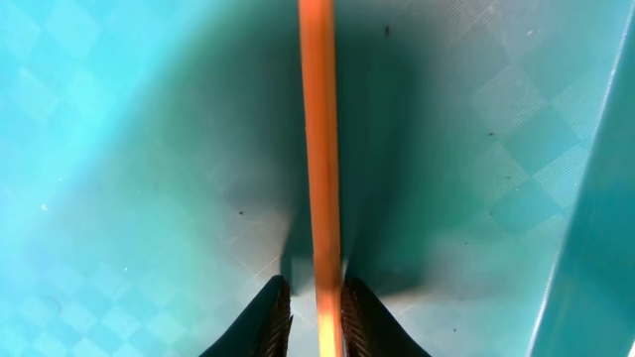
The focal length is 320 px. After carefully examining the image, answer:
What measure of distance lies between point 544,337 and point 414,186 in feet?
0.195

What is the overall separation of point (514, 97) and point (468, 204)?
1.08 inches

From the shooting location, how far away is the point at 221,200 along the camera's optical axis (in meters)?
0.092

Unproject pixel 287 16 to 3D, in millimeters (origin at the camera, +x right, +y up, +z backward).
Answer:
(-6, 37, -74)

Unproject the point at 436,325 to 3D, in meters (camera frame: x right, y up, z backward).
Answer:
(0.036, -0.044, -0.095)

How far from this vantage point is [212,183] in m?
0.091

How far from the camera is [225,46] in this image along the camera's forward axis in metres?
0.078

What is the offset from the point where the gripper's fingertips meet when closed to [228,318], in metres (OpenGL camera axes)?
(-0.029, -0.013, -0.012)

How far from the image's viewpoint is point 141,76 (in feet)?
0.276

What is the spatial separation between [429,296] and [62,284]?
12.5 cm

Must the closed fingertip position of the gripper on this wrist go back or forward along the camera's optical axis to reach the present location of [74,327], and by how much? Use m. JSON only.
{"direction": "forward", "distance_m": 0.026}

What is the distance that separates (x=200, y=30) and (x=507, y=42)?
7.0 cm

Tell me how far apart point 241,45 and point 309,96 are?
2.1 cm

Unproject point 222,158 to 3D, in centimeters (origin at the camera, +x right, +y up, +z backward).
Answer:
(-2.5, 0.5, -8.8)

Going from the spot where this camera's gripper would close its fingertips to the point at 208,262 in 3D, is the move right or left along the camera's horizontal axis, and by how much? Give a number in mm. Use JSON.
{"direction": "left", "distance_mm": 33}

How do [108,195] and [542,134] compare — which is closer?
[542,134]

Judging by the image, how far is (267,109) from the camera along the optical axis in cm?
8.2

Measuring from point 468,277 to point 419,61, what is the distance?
0.059 meters

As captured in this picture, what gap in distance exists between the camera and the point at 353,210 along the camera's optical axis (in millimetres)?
87

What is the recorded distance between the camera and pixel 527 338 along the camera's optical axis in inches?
3.65

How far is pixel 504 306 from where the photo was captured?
0.294 feet

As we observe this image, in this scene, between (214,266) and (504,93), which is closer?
(504,93)

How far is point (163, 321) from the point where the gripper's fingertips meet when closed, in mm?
58

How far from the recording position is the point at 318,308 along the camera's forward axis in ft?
0.313
